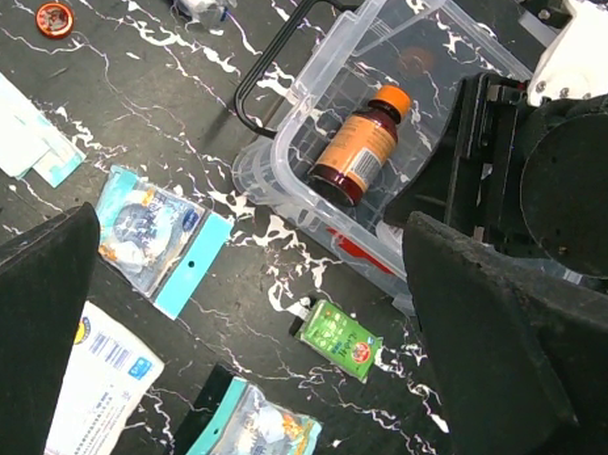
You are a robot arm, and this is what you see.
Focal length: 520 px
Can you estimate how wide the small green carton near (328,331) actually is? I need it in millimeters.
approximately 35 millimeters
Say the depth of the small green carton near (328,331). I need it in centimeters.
approximately 38.7 centimeters
